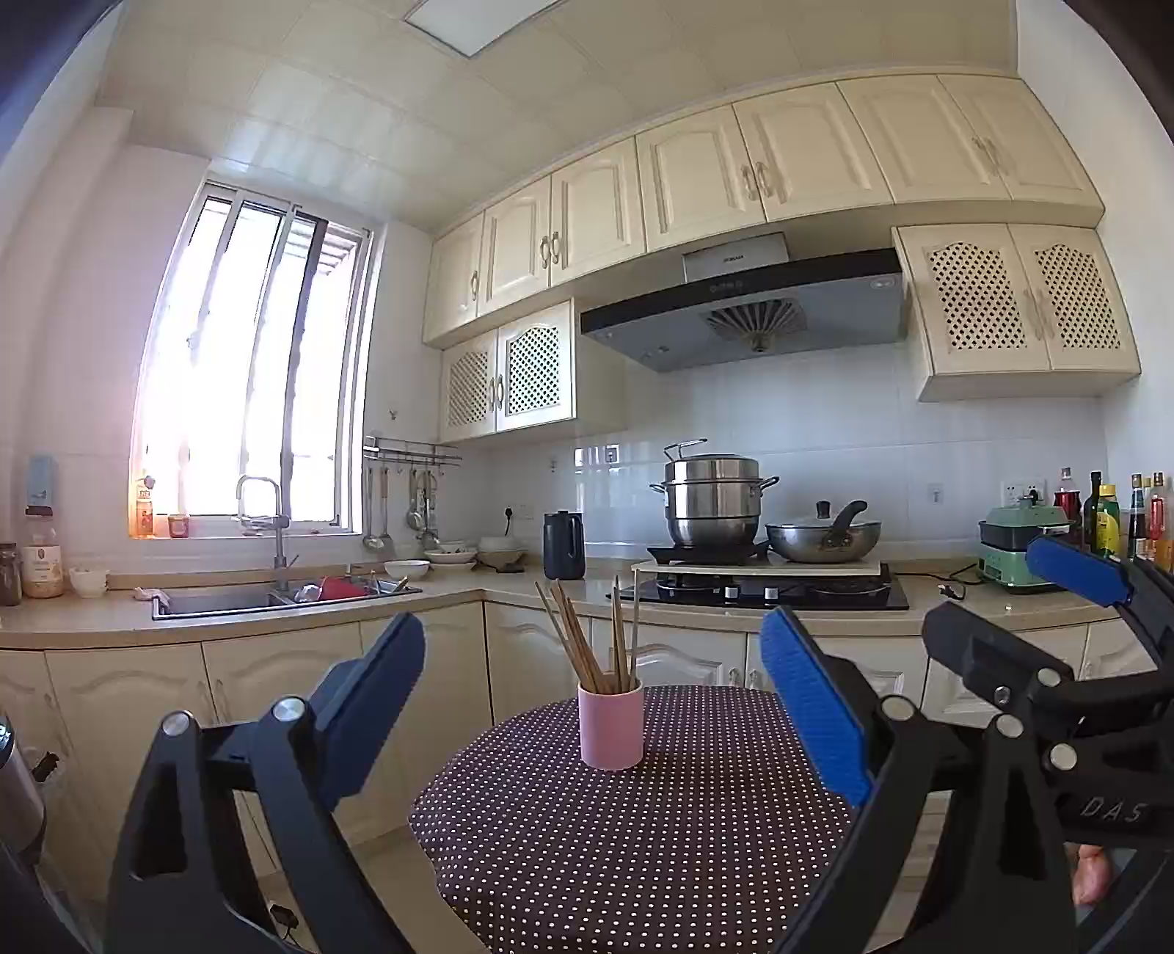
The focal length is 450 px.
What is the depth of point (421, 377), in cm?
181.6
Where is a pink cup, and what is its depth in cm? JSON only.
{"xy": [610, 724], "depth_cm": 47.2}
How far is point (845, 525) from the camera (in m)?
0.85
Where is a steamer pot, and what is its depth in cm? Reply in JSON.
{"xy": [712, 500], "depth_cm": 113.5}
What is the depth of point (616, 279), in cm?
132.5
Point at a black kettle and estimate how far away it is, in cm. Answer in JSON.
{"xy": [563, 545], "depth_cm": 147.8}
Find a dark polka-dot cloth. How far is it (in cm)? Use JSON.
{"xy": [660, 843], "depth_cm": 32.8}
